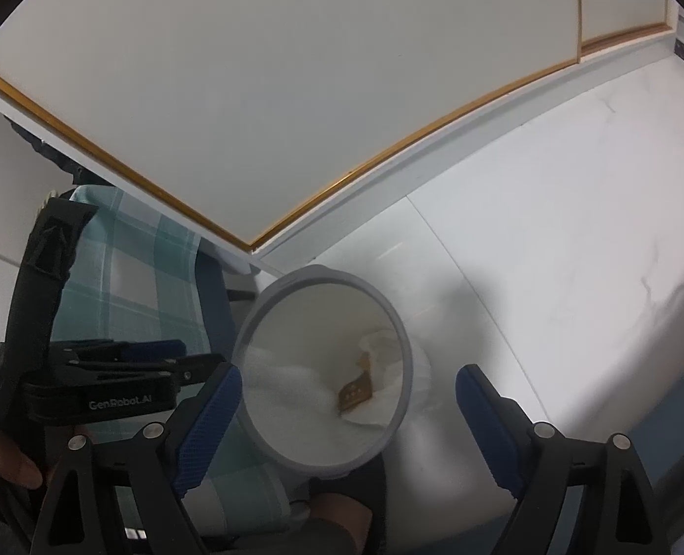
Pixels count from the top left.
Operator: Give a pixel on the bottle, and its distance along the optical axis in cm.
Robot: I can't tell, because I don't see any bottle.
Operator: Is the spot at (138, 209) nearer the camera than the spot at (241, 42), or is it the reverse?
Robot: The spot at (241, 42) sits closer.
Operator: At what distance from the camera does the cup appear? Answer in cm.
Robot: I'd need a view that shows the cup, and this one doesn't.
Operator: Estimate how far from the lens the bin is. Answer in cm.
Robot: The bin sits about 23.6 centimetres away.
